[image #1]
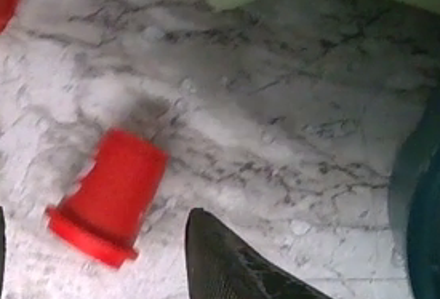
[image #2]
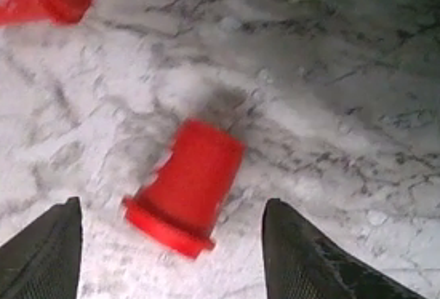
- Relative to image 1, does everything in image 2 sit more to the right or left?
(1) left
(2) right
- (2)
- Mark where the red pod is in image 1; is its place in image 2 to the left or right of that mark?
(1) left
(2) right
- (2)
